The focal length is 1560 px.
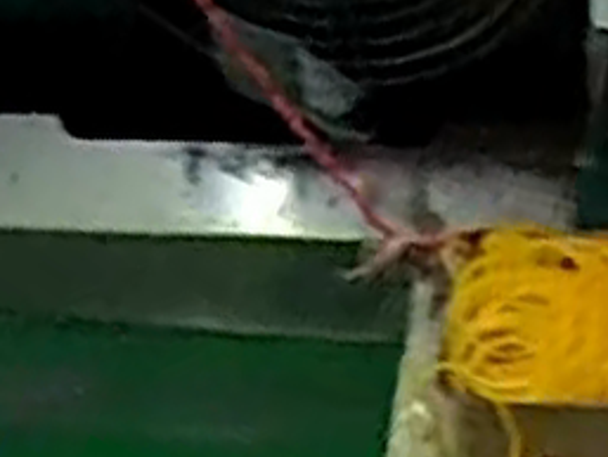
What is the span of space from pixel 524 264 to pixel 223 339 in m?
0.172

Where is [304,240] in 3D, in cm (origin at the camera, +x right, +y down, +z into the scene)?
(0.0, 0.5, 63.9)

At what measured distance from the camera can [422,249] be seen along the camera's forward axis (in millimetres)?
574

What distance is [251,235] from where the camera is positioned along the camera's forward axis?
2.114ft

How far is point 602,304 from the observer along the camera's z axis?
523 mm

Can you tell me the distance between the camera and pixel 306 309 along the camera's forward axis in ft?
2.164

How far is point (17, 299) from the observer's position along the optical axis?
687mm

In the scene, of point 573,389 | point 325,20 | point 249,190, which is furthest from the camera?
point 249,190

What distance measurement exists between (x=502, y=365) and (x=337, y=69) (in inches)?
5.52

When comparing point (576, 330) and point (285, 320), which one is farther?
point (285, 320)

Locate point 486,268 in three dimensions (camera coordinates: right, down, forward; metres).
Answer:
(0.065, 0.014, 0.554)

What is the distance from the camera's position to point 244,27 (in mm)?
587

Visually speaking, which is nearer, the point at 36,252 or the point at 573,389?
the point at 573,389

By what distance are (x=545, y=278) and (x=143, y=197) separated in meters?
0.191

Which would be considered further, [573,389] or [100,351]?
[100,351]

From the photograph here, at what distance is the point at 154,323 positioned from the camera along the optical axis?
26.82 inches

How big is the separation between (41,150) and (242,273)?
0.103 meters

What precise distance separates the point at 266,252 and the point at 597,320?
17.3 centimetres

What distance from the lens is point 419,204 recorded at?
2.044 ft

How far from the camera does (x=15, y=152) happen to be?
2.211ft

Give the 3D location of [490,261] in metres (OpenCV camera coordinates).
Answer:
(0.066, 0.012, 0.556)

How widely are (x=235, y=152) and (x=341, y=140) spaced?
53 mm

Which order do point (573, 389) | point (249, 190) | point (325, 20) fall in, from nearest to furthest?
point (573, 389)
point (325, 20)
point (249, 190)
